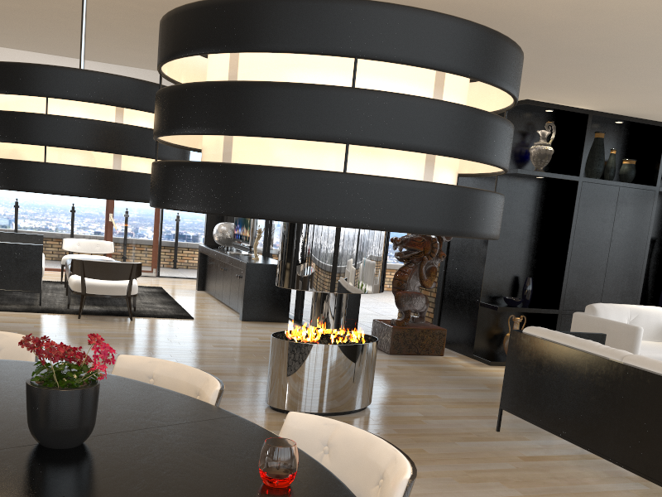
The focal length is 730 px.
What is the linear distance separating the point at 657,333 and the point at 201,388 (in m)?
5.59

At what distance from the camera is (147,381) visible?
2.81 metres

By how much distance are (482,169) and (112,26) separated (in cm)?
547

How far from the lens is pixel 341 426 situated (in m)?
2.19

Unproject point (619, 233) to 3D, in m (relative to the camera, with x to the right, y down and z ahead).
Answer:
(3.15, -0.15, 8.19)

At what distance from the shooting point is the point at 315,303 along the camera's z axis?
17.4 feet

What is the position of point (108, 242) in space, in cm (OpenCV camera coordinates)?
(-353, -10, 1157)

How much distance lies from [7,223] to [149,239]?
3.10 meters

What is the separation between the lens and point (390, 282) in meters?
8.59

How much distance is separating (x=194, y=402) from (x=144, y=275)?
1110 centimetres

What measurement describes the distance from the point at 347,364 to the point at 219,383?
8.80 ft

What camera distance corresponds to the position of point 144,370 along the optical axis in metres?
2.82

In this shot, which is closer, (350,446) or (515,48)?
(515,48)

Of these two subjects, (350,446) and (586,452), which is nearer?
(350,446)

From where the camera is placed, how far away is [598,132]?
8143mm

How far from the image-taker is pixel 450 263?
28.5 feet

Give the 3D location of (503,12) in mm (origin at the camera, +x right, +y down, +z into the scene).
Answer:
(1053, -1428, 4725)

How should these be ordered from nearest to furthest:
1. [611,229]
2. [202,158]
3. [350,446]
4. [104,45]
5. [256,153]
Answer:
[256,153], [202,158], [350,446], [104,45], [611,229]

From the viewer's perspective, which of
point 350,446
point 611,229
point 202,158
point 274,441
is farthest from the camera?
point 611,229

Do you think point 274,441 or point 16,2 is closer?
point 274,441

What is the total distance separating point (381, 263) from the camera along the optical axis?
17.5 ft

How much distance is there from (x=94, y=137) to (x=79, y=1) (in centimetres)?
427

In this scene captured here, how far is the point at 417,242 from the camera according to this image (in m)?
7.98
